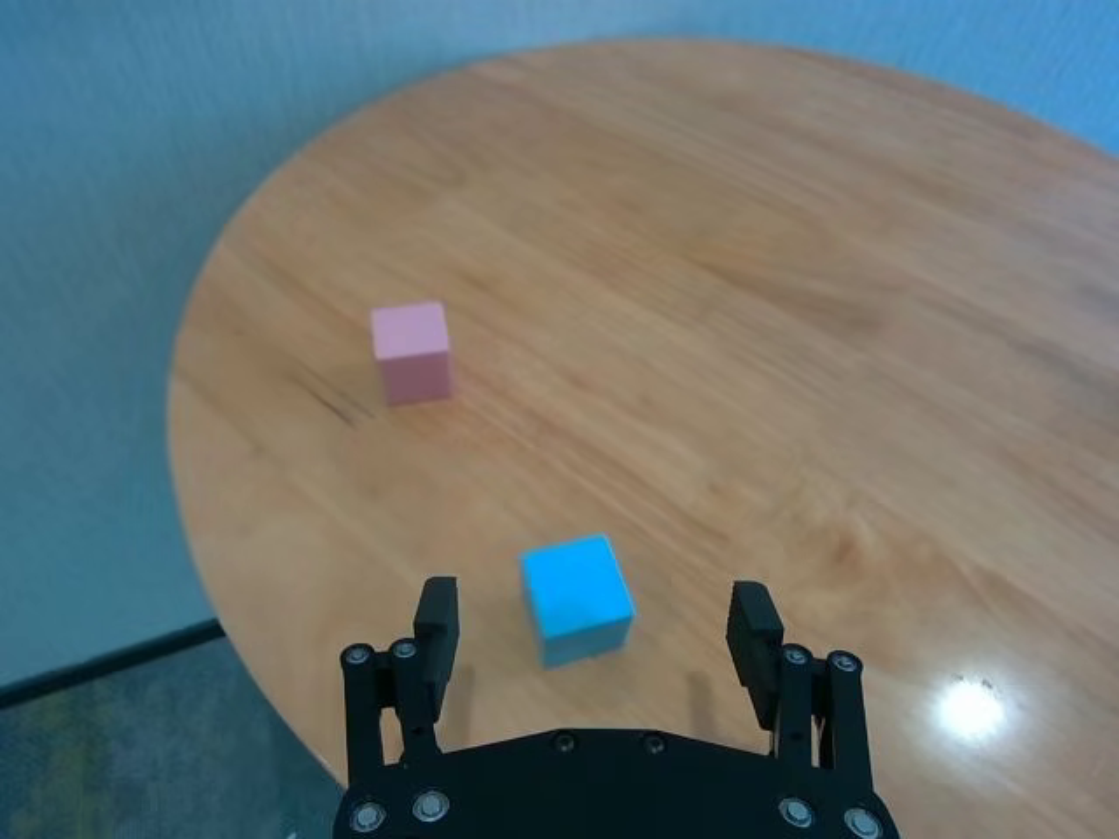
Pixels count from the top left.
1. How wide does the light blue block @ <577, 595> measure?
About 32 mm
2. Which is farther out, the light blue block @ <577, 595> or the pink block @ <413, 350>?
The pink block
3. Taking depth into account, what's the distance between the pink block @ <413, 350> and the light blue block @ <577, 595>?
About 124 mm
